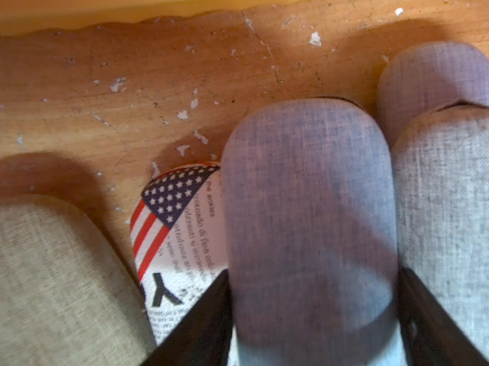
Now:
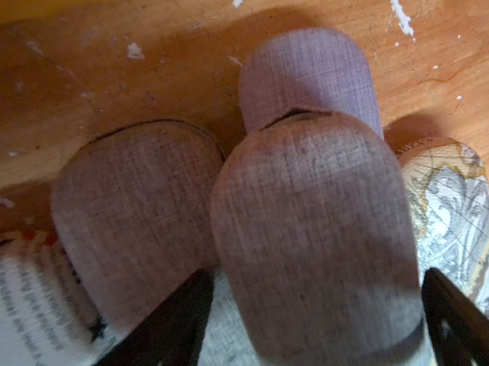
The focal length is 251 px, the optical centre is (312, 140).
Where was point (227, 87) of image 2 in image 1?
[374, 80]
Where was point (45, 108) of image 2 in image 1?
[245, 72]
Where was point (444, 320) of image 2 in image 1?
on the gripper
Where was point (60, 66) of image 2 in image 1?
[263, 41]
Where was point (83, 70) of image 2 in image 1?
[277, 48]
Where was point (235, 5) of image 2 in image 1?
[397, 13]
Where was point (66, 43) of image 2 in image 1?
[271, 24]
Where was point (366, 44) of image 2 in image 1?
out of view
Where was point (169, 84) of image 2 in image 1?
[333, 70]
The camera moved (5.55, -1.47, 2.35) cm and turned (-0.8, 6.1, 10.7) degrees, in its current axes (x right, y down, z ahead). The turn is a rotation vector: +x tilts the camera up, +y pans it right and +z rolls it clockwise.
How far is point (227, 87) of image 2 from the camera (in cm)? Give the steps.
In image 1: (374, 80)
Lens distortion: small
Corrected for the turn = (374, 80) rotated by (0.8, -6.1, -10.7) degrees = (334, 70)
Disparity in x = 334 - 227 = 107 px
Pixels from centre = 334 - 312 = 22 px
Depth = (focal length × move right - pixels from centre × move ahead) / disparity = (251 × 5.55 - 22 × 2.35) / 107 = (1393.05 - 51.7) / 107 = 1341.35 / 107 = 12.5 cm
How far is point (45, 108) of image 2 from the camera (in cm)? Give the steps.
In image 1: (245, 72)
Lens distortion: small
Corrected for the turn = (245, 72) rotated by (0.8, -6.1, -10.7) degrees = (203, 82)
Disparity in x = 203 - 45 = 158 px
Pixels from centre = 203 - 312 = -109 px
Depth = (focal length × move right - pixels from centre × move ahead) / disparity = (251 × 5.55 - (-109) × 2.35) / 158 = (1393.05 - (-256.15)) / 158 = 1649.2 / 158 = 10.4 cm
